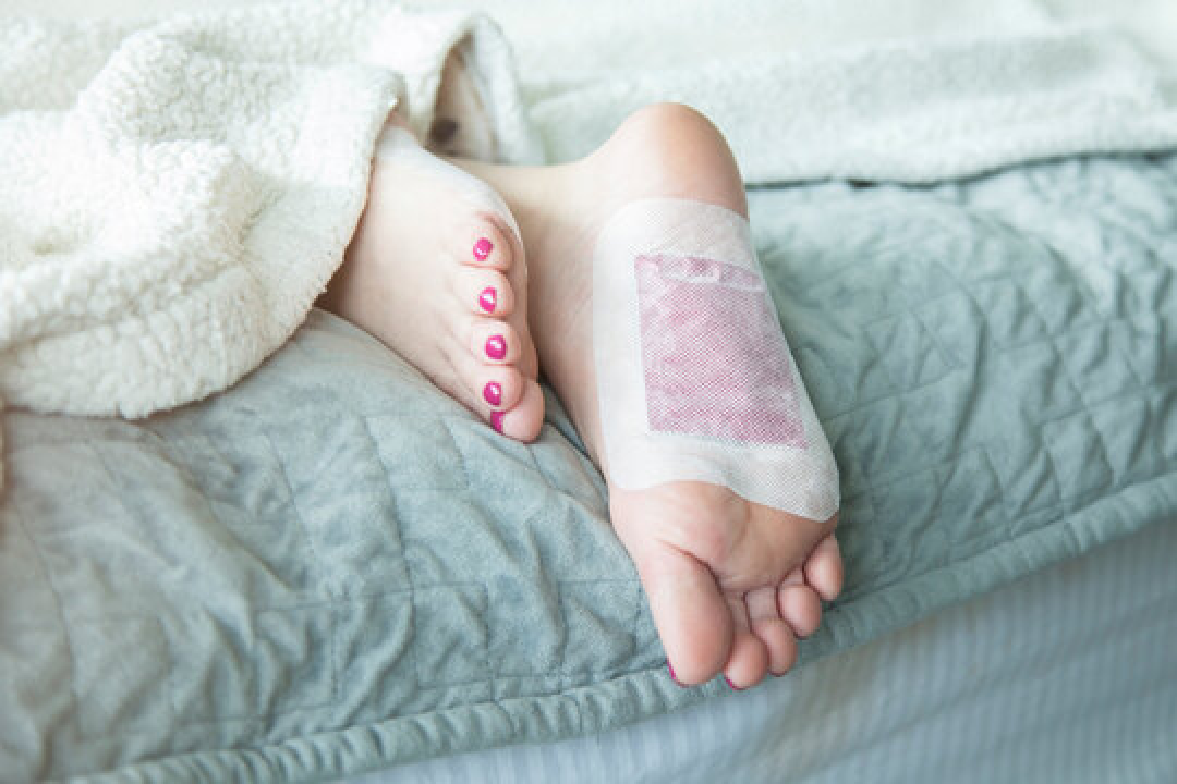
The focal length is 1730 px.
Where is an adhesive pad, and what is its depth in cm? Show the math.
Location: (700, 362)
Edge pixels: (626, 205), (770, 506)
Size in pixels = sqrt((770 - 626)^2 + (506 - 205)^2) = 334 px
Real size ≈ 13.1 cm
Distance from the camera = focal length * real size / size in pixels = 1730 * 13.1 / 334 = 67.9 cm
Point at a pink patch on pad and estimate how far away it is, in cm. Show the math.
Location: (713, 353)
Edge pixels: (659, 255), (766, 443)
Size in pixels = sqrt((766 - 659)^2 + (443 - 255)^2) = 216 px
Real size ≈ 8.5 cm
Distance from the camera = focal length * real size / size in pixels = 1730 * 8.5 / 216 = 68.1 cm
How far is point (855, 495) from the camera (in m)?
0.73
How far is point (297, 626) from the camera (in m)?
0.60
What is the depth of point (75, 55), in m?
0.80
